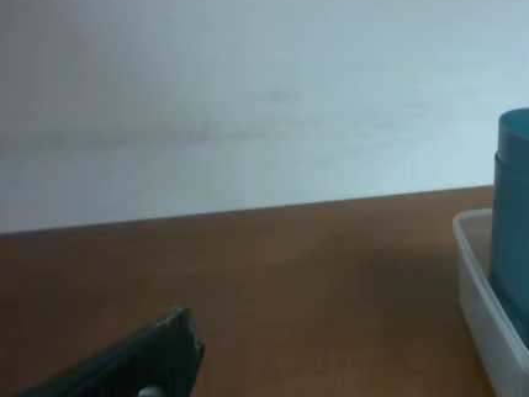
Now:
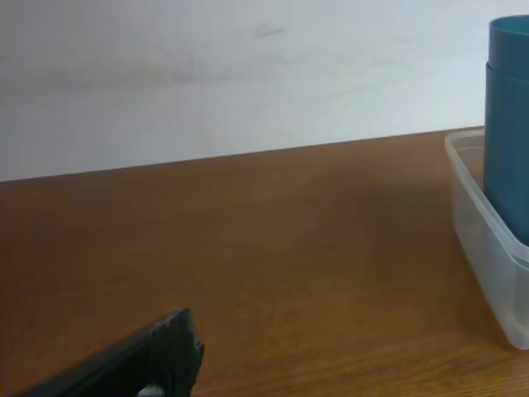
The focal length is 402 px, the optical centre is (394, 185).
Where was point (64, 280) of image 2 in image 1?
[72, 347]
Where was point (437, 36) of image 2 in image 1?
[445, 101]
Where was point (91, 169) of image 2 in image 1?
[104, 221]
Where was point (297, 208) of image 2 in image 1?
[305, 274]
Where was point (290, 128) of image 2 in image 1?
[300, 186]
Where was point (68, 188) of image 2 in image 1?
[80, 240]
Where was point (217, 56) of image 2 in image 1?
[233, 117]
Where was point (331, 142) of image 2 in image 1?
[339, 199]
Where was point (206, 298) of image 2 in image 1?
[212, 374]
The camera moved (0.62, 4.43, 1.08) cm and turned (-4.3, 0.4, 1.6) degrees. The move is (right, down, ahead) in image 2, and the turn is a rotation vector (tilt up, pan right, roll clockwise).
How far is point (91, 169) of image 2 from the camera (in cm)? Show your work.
Match in image 1: (104, 221)
Lens distortion: small
Corrected for the turn = (104, 221) rotated by (4.3, -0.4, -1.6) degrees = (102, 199)
Parallax in y = 199 - 169 = 30 px
Pixels from centre = 199 - 185 = 14 px
Depth = (focal length × move down - pixels from centre × move ahead) / parallax = (402 × 4.43 - 14 × 1.08) / 30 = (1780.86 - 15.12) / 30 = 1765.74 / 30 = 58.9 cm
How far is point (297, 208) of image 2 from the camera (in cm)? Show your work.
Match in image 1: (305, 274)
Lens distortion: small
Corrected for the turn = (305, 274) rotated by (4.3, -0.4, -1.6) degrees = (305, 245)
Parallax in y = 245 - 208 = 37 px
Pixels from centre = 245 - 185 = 60 px
Depth = (focal length × move down - pixels from centre × move ahead) / parallax = (402 × 4.43 - 60 × 1.08) / 37 = (1780.86 - 64.8) / 37 = 1716.06 / 37 = 46.4 cm
